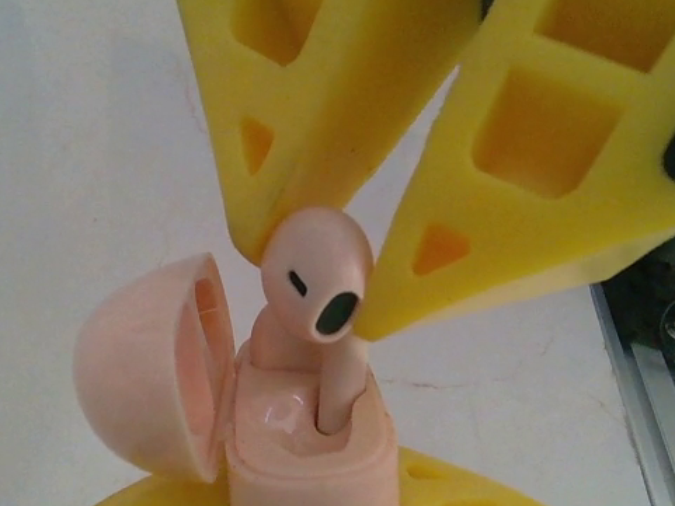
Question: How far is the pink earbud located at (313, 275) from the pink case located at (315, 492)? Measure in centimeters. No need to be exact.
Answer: 2

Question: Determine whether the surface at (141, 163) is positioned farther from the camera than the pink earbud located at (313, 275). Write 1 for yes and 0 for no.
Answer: 1

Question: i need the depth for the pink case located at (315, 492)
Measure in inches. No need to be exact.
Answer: 2

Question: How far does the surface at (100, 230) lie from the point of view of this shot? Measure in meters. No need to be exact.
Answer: 0.29

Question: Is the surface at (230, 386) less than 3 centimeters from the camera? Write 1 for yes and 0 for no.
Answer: 0

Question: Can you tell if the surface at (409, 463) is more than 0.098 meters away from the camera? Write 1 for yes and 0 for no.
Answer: 0

